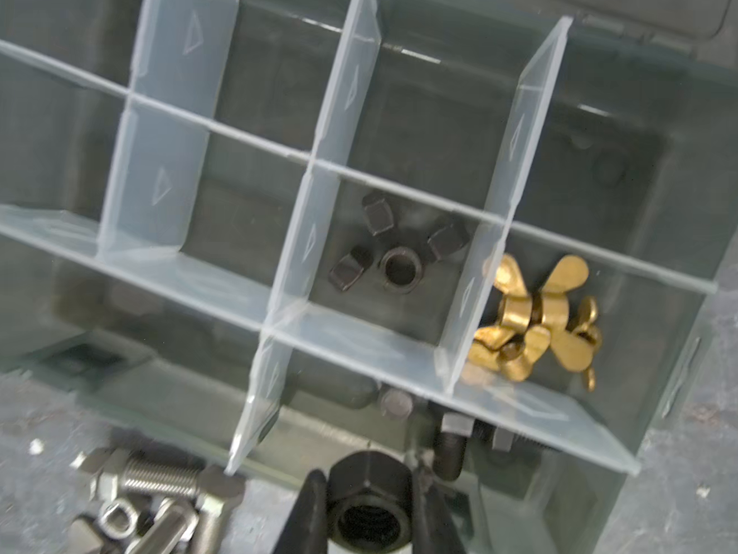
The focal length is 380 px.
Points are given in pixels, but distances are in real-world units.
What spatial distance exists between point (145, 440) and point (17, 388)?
8.8 centimetres

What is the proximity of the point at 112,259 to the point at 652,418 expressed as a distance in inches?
8.59

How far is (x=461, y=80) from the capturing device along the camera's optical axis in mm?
178

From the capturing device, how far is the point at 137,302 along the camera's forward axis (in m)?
0.21

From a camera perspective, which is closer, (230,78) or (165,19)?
(165,19)

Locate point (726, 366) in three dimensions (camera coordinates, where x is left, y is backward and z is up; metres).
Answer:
(-0.174, -0.184, -0.041)

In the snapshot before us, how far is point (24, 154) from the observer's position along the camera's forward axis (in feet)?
0.59

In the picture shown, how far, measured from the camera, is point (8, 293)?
0.20 meters

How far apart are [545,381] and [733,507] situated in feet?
0.37

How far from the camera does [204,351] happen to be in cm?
21.1

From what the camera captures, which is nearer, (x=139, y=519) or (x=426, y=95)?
(x=426, y=95)

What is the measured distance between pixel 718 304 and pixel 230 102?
25.6 cm

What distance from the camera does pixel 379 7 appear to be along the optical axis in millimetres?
153

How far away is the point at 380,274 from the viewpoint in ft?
0.60

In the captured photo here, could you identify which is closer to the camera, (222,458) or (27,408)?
(222,458)

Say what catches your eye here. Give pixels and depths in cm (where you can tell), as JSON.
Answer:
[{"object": "translucent dividers", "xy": [349, 83]}, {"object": "containers", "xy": [51, 147], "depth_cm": 19.3}, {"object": "black hex nut", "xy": [369, 518], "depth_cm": 9.1}]

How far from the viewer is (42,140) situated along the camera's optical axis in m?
0.19

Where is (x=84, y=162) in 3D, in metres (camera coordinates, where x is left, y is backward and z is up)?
(0.155, -0.205, 0.059)
